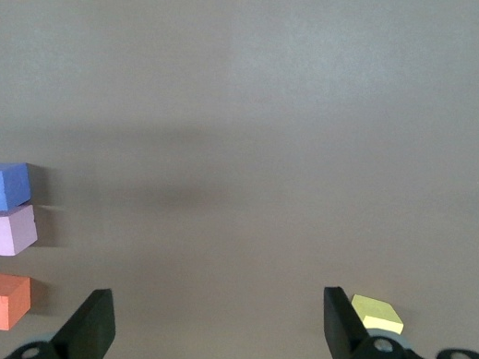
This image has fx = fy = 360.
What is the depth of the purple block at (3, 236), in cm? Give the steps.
Actual size ≈ 6.6 cm
Edge pixels: (1, 211), (6, 255)
Size in the image = √((6 − 1)² + (255 − 211)²) = 44 px
Depth = focal length × actual size / size in the image = 360 × 6.6 / 44 = 54.0 cm
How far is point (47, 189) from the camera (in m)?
0.567
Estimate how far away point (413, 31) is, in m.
0.504
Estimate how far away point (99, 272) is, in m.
0.595
